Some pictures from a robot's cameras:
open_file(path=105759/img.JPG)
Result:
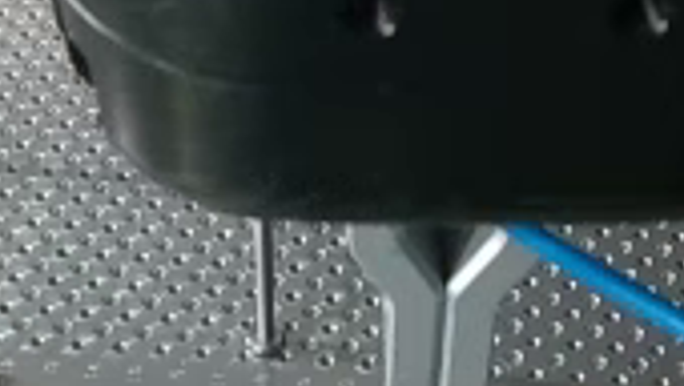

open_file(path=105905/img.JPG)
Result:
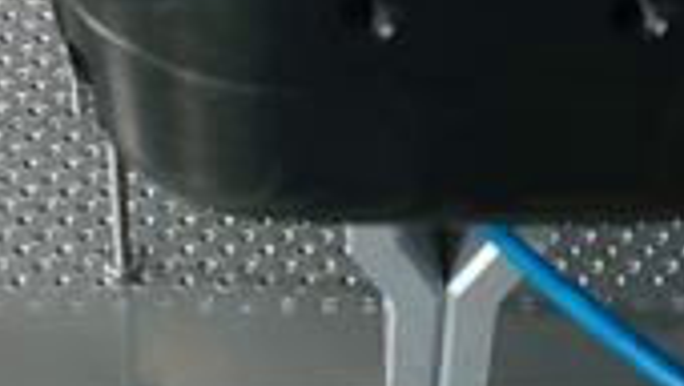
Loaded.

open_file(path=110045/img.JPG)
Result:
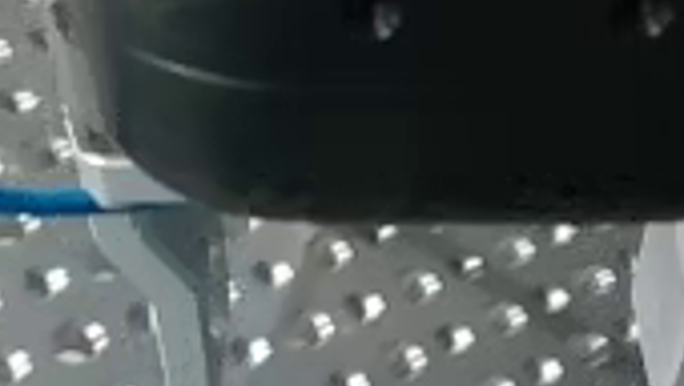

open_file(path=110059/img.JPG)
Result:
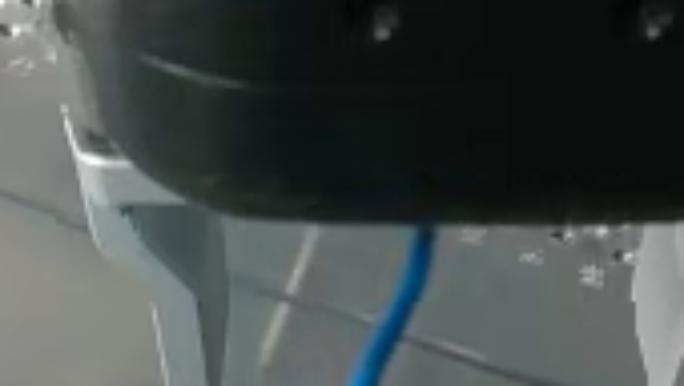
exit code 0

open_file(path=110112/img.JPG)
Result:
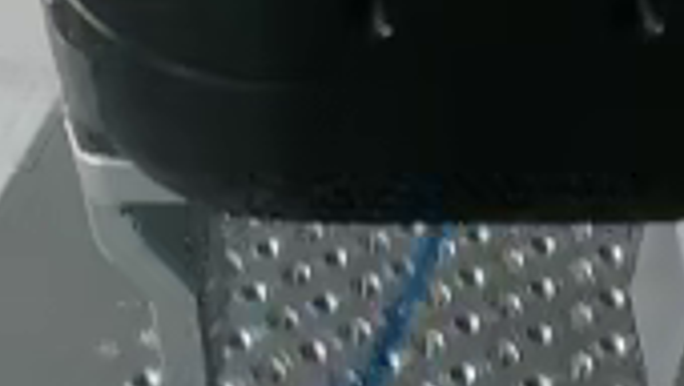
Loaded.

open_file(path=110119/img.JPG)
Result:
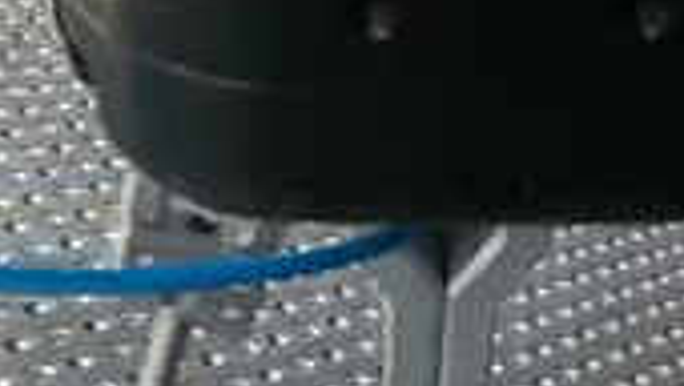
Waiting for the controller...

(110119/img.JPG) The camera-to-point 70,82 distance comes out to 53.3 cm.
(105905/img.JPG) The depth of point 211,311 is 58.6 cm.
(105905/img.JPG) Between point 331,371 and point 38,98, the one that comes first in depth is point 331,371.
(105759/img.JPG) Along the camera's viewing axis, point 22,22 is 77.4 cm out.
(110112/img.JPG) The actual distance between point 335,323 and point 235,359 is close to 3.1 cm.
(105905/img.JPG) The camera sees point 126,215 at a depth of 57.3 cm.
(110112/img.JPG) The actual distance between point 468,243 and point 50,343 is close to 12.6 cm.
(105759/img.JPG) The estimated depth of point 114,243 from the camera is 63.6 cm.
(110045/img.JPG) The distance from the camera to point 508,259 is 26.6 cm.
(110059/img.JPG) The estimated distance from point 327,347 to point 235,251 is 3.8 cm.
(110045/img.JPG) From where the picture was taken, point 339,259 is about 25.0 cm away.
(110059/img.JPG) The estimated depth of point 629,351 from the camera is 34.6 cm.
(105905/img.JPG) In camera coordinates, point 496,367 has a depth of 57.9 cm.
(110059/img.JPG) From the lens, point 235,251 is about 32.6 cm away.
